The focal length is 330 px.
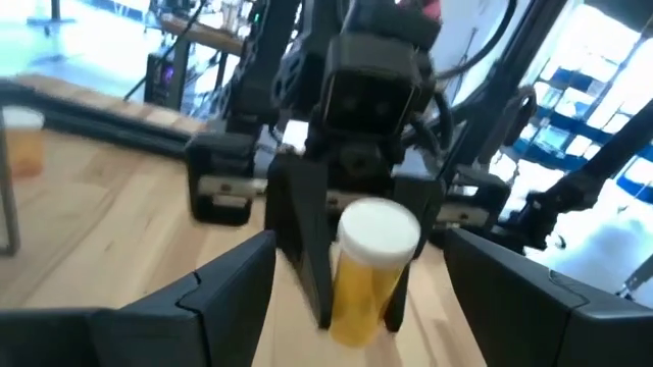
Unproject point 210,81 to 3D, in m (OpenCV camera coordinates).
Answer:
(-0.976, -0.865, 2.694)

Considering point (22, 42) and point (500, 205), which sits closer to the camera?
point (500, 205)

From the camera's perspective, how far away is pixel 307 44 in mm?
285

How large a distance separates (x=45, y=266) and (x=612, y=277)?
11.445 ft

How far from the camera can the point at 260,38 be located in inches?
17.38

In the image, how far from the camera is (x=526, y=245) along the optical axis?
0.666 metres

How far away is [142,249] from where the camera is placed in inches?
13.53

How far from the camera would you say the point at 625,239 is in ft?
11.653

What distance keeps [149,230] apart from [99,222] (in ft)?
0.165

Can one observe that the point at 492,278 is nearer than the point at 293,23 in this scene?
Yes

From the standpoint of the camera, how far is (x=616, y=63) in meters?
3.470

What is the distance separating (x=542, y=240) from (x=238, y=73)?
0.654 m

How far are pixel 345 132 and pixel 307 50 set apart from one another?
126 mm

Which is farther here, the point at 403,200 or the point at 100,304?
the point at 100,304

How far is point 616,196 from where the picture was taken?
14.070 ft

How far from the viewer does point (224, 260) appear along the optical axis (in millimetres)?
80

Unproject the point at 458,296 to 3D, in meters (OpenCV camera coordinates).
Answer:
(0.038, 0.032, 0.097)
